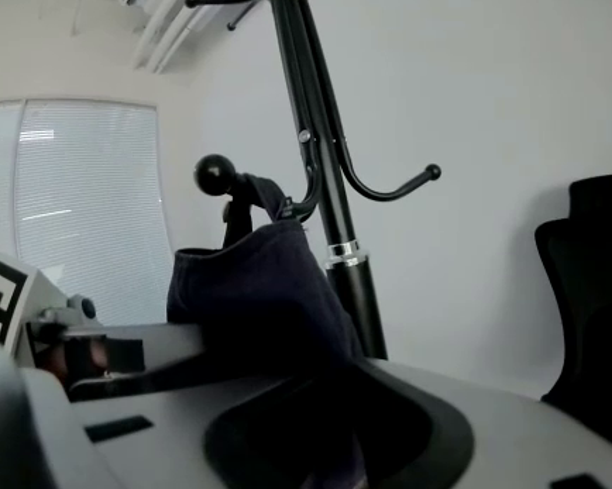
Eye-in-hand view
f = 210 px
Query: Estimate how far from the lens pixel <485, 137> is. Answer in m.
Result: 0.518 m
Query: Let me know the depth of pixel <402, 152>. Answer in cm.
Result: 69.6 cm
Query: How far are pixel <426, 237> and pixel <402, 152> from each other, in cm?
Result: 32.7 cm
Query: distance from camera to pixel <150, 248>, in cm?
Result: 139.9 cm
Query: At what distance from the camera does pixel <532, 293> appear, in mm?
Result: 481 mm
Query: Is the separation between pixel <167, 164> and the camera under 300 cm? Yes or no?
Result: yes
